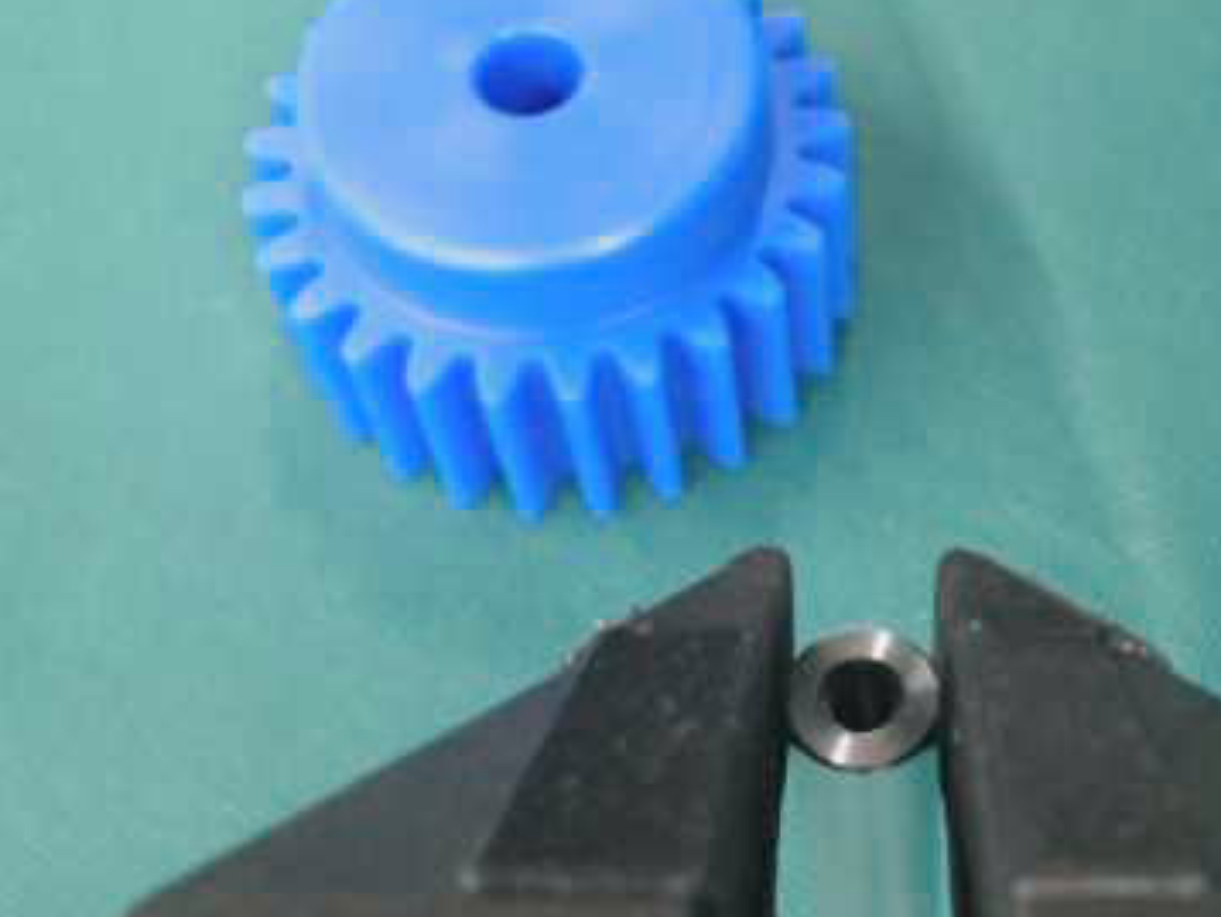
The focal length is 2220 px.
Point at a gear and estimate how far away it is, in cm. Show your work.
Location: (548, 200)
Endpoints: (294, 331), (831, 83)
Size in the image = sqrt((831 - 294)**2 + (331 - 83)**2) = 592 px
True size ~ 7.7 cm
Distance from the camera = focal length * true size / size in the image = 2220 * 7.7 / 592 = 28.9 cm
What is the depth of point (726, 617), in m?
0.133
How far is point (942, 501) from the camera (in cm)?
29.7
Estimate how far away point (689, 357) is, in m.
0.280
